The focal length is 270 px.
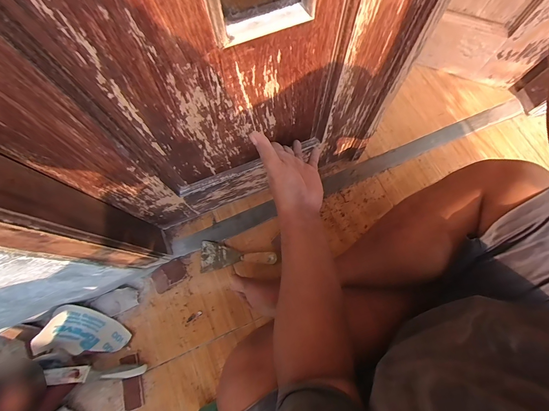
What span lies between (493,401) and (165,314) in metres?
0.547

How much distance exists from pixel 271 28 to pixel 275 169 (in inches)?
5.97

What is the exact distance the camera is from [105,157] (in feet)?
1.061

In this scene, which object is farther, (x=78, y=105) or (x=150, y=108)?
(x=150, y=108)

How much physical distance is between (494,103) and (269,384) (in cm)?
82.2

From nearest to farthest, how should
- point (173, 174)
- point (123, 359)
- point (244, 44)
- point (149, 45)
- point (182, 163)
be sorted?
point (149, 45)
point (244, 44)
point (182, 163)
point (173, 174)
point (123, 359)

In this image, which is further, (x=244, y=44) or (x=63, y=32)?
(x=244, y=44)

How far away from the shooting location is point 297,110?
0.405 meters

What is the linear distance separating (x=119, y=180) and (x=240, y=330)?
1.225 ft

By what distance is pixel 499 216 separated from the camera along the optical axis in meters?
0.388

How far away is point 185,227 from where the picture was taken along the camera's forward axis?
0.610 m

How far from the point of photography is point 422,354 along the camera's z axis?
11.33 inches

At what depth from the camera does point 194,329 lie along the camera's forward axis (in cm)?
55.9

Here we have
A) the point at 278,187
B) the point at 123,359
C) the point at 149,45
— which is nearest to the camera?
the point at 149,45

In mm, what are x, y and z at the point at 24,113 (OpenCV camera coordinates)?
(-222, -82, 237)

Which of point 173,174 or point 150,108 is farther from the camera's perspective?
point 173,174

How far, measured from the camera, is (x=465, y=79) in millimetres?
709

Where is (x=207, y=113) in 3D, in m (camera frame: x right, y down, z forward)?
(-0.085, -0.117, 0.337)

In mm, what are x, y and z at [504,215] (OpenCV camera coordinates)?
(332, 14, 385)

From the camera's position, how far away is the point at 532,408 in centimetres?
17.3

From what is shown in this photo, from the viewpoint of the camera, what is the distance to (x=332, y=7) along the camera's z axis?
26.8cm

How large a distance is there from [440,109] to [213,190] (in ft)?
2.005

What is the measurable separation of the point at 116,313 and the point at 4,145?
1.408ft
